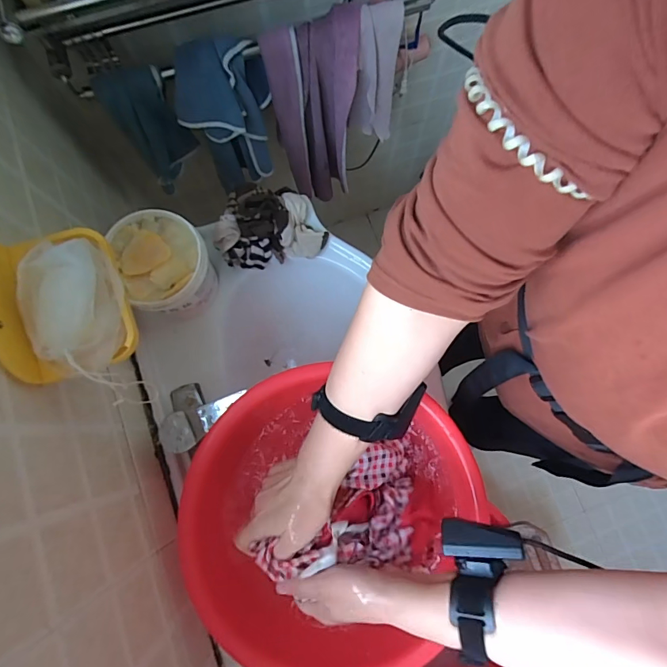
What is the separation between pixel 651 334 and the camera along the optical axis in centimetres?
23.0

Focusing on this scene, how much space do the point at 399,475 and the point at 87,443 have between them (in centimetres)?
34.9

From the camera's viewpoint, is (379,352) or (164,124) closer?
(379,352)

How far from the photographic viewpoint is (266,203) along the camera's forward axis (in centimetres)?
59.0

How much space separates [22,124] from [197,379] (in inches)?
16.31

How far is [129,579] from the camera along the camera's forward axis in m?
0.398

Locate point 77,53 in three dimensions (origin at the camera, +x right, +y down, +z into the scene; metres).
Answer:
(-0.366, -0.401, 0.602)

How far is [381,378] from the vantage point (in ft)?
1.107

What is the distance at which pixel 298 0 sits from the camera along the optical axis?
25.33 inches

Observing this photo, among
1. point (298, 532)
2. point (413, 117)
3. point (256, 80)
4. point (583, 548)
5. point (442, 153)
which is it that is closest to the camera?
point (442, 153)

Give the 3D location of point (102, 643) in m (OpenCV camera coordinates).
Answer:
(-0.189, 0.255, 0.338)

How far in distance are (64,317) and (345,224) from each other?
43.76 inches

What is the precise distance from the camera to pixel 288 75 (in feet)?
2.106

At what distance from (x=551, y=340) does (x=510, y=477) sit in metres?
1.078

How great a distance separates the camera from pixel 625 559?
3.792 feet

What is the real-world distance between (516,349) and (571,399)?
9.0 cm

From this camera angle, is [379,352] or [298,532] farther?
[298,532]

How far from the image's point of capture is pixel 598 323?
0.836ft

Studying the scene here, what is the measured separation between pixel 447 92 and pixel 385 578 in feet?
3.405

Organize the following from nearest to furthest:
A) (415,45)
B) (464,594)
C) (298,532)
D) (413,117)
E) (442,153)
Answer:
(442,153) → (464,594) → (298,532) → (415,45) → (413,117)

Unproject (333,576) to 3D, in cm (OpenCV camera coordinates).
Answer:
(0.0, 23.4, 39.0)

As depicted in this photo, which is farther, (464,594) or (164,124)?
(164,124)

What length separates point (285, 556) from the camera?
1.333 feet
